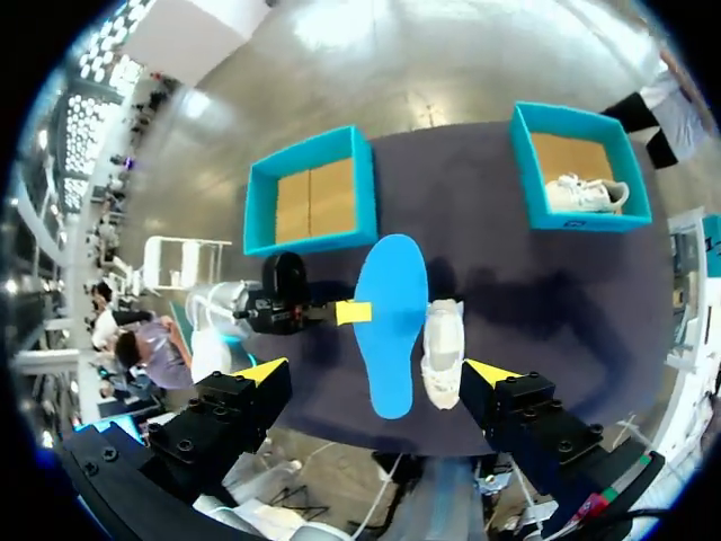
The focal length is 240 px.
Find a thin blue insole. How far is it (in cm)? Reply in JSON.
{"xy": [394, 278], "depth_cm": 27.4}
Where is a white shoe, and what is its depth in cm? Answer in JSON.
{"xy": [444, 337], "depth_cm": 50.9}
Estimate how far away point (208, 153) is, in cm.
224.3
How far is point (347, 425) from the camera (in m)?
0.654
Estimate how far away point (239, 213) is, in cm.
82.7
